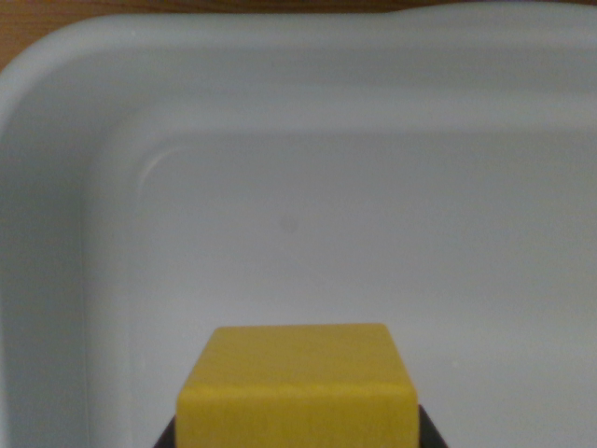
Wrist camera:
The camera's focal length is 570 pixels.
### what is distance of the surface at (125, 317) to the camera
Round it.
Close to 42 cm.

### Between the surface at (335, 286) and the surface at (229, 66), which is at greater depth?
the surface at (335, 286)

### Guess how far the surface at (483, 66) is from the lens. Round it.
About 40 cm.

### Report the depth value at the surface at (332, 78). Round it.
About 39 cm.

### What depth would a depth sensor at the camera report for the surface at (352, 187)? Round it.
41 cm, roughly.

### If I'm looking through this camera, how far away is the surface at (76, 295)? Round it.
Close to 40 cm.

